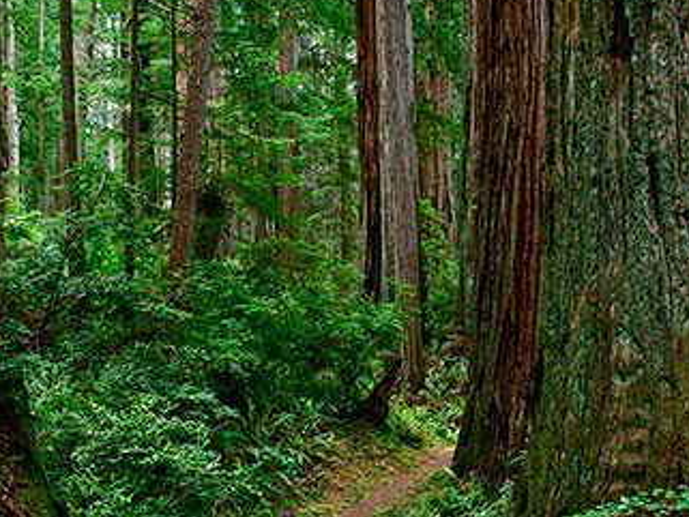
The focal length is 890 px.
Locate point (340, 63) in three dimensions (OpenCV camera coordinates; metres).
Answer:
(-0.12, -4.67, 21.86)

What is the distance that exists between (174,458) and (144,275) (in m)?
3.09

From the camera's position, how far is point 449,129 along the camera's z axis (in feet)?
73.8

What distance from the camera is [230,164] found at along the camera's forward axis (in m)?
15.5

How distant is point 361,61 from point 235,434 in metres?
8.46

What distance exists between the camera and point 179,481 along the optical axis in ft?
25.1

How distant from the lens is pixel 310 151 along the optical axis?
78.2 ft

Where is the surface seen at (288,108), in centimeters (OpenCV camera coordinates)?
(-110, -291, 1759)

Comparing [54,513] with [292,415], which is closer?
[54,513]

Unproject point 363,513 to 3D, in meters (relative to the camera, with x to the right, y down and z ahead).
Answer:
(0.23, 2.99, 10.24)

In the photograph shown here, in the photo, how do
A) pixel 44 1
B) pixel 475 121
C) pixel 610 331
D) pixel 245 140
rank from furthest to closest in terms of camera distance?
pixel 44 1, pixel 245 140, pixel 475 121, pixel 610 331

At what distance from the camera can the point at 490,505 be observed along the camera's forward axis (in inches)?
289

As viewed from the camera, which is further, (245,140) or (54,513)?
(245,140)

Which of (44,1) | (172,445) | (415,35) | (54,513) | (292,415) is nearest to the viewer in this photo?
(54,513)

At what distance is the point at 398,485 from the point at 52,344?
649 cm

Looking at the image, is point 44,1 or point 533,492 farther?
point 44,1

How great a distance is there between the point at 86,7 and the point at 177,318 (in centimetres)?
2647

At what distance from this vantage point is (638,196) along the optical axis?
3891 mm

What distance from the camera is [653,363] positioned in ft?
12.2

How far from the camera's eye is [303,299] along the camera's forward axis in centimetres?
1299

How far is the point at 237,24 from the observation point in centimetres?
1807

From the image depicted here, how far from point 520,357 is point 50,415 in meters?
4.34

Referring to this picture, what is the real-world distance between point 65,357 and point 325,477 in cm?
380
